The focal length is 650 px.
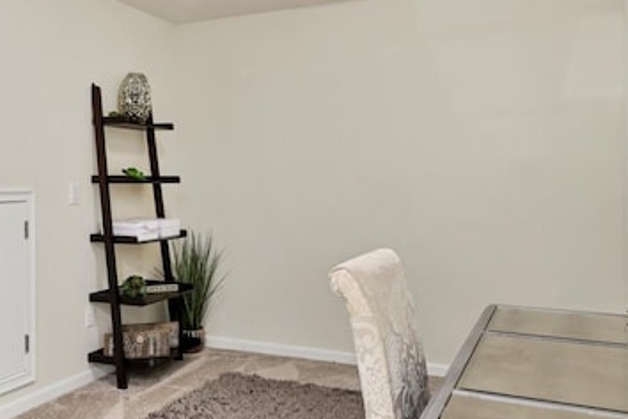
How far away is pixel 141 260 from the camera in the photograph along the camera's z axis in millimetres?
4194

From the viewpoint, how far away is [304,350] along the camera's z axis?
14.3 ft

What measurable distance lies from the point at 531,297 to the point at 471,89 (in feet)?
4.05

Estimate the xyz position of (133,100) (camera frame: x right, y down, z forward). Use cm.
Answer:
(-109, -66, 382)

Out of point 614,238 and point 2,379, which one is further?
point 614,238

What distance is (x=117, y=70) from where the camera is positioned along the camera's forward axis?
392 cm

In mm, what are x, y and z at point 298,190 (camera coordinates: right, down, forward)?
(-108, -125, 4347)

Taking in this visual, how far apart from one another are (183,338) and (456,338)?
1.73m

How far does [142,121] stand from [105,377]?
154cm

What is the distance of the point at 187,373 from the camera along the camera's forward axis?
155 inches

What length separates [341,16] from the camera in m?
4.16

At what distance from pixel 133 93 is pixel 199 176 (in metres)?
0.93

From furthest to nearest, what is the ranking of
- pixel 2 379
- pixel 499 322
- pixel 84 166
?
pixel 84 166 > pixel 2 379 > pixel 499 322

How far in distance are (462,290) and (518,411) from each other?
103 inches

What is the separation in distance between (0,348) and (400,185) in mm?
2441

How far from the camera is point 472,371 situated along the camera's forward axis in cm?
172

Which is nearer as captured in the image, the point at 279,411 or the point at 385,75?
the point at 279,411

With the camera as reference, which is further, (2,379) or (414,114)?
(414,114)

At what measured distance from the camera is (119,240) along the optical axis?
3680 mm

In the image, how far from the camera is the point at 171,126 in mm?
4122

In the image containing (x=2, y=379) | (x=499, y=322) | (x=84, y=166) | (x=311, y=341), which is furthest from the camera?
(x=311, y=341)

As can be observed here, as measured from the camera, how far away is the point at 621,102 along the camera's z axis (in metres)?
3.64

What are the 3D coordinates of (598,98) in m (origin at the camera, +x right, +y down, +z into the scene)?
(1.52, -0.60, 3.70)
